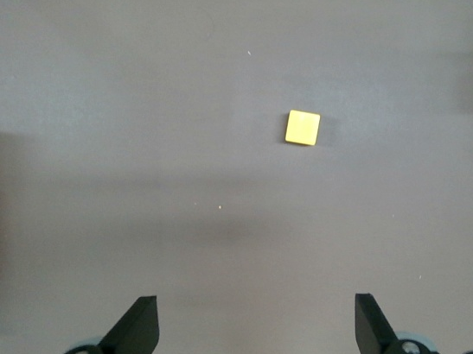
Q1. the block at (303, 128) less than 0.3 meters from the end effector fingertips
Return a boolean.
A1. False

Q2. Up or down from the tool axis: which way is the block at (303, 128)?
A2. Up

